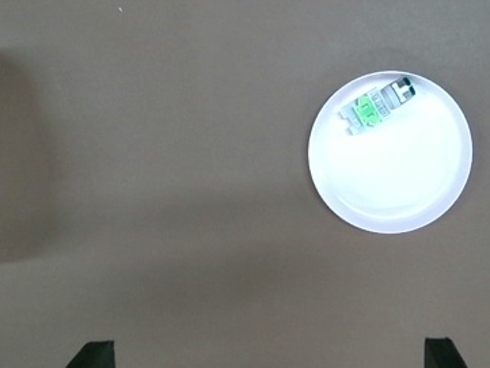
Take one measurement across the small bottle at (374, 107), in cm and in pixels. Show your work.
True size ≈ 8.2 cm
Opposite edges: (348, 123), (412, 85)
Apparent size = √((412 − 348)² + (123 − 85)²) = 74 px
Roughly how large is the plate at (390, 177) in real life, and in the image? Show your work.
True size ≈ 18.4 cm
Opposite edges: (308, 152), (471, 152)
Apparent size = 471 − 308 = 163 px
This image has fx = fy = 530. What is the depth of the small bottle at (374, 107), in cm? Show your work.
Depth = focal length × true size ÷ apparent size = 530 × 8.2 ÷ 74 = 58.7 cm
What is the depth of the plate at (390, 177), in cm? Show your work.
Depth = focal length × true size ÷ apparent size = 530 × 18.4 ÷ 163 = 59.8 cm
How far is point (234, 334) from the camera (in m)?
0.640
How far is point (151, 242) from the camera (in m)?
0.633
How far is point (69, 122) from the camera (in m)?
0.622
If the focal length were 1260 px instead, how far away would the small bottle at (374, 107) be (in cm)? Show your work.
Depth = focal length × true size ÷ apparent size = 1260 × 8.2 ÷ 74 = 139.6 cm
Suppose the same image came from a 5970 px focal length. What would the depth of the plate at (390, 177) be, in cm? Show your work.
Depth = focal length × true size ÷ apparent size = 5970 × 18.4 ÷ 163 = 673.9 cm
